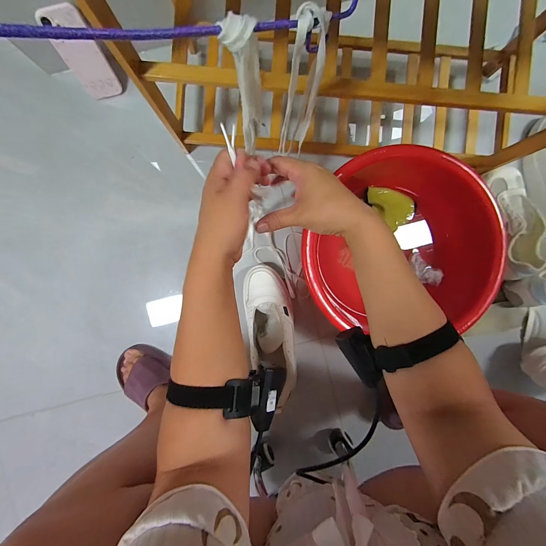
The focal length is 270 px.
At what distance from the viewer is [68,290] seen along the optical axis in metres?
0.631

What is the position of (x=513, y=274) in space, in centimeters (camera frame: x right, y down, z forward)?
(52.1, 0.2, 58.4)

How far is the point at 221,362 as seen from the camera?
263 millimetres

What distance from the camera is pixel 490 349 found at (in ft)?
2.142

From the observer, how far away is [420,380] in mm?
264

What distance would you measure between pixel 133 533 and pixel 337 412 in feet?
1.816

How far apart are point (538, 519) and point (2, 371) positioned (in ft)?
3.260

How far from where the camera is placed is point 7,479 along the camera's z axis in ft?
2.095

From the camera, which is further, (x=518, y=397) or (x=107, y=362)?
(x=107, y=362)

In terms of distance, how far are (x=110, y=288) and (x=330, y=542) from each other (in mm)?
620

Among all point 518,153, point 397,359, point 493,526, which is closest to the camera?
point 493,526

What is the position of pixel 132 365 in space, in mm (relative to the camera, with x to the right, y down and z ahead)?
(-312, 206, 599)

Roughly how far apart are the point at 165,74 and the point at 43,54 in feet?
1.396

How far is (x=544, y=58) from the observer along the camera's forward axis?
0.617 m

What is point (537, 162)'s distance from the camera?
614mm

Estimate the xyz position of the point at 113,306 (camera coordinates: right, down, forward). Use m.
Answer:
(-0.373, 0.077, 0.629)

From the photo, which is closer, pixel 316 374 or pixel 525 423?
pixel 525 423

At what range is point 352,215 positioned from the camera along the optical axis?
264mm

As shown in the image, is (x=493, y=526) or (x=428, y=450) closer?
(x=493, y=526)

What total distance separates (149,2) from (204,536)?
2.847ft

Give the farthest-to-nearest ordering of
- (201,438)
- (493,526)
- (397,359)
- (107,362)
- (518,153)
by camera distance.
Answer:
(107,362), (518,153), (397,359), (201,438), (493,526)

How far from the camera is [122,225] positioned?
62.8 centimetres

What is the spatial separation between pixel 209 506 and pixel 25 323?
73.5cm
